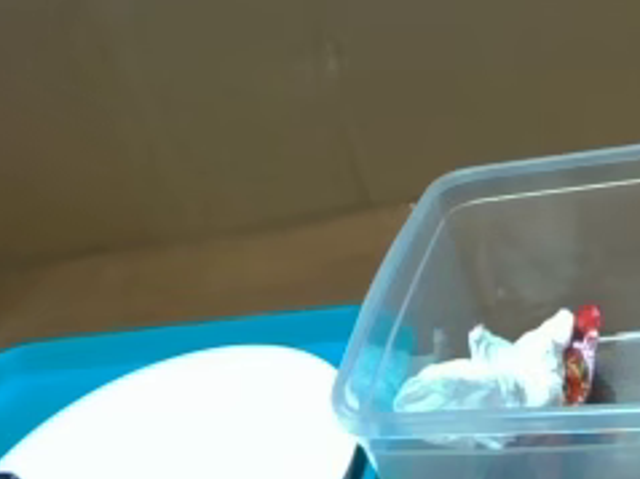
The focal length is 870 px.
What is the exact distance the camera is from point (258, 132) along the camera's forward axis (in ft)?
2.101

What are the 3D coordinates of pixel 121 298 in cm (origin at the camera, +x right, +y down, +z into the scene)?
(-13.6, 4.1, 64.3)

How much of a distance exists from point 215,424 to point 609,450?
0.827 ft

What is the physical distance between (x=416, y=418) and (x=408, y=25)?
370mm

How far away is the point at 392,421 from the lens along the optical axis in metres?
0.266

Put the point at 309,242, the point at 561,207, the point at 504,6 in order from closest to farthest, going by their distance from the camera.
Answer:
the point at 561,207, the point at 504,6, the point at 309,242

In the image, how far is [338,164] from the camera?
25.03 inches

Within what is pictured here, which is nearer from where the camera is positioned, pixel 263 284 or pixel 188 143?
pixel 263 284

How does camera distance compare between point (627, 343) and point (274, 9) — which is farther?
point (274, 9)

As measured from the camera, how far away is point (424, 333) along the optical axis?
1.153 feet

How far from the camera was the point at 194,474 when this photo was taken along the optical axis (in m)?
0.426

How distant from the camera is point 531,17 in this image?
0.549 meters

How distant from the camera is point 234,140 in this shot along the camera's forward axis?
64.9 centimetres

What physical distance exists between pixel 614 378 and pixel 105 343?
1.009 feet

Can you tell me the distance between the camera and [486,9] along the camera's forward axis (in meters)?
0.555

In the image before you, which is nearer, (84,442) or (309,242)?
(84,442)

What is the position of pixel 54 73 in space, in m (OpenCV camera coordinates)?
(-0.189, -0.121, 0.660)

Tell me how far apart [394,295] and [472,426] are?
0.094 metres

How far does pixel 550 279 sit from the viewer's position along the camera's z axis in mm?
414

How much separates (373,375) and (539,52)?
33.3 cm

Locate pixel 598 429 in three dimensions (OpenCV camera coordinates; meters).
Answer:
(0.077, 0.053, 0.234)

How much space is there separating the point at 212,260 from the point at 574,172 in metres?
0.337

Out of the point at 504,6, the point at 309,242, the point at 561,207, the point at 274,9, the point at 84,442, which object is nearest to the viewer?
the point at 561,207
